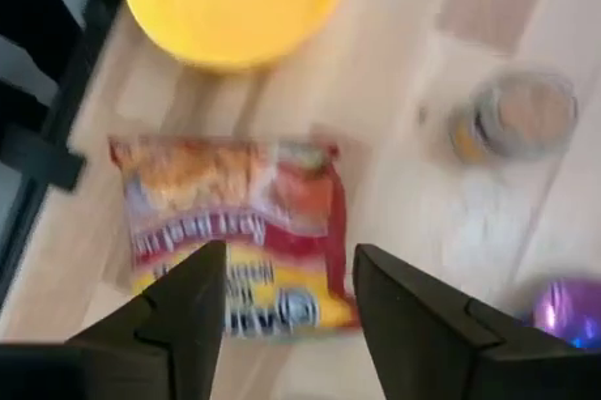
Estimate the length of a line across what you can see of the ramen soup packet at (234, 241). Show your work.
Physical size ≈ 9.6 cm
Edge pixels: (229, 139), (239, 335)
Apparent size = √((239 − 229)² + (335 − 139)²) = 196 px
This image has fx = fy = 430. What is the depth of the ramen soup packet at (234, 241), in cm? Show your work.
Distance = focal length × physical size ÷ apparent size = 430 × 9.6 ÷ 196 = 21.1 cm
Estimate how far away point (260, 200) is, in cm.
20.3
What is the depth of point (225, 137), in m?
0.257
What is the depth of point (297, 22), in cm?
24.4
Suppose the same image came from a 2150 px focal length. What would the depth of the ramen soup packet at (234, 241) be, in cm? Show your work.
Distance = focal length × physical size ÷ apparent size = 2150 × 9.6 ÷ 196 = 105.3 cm
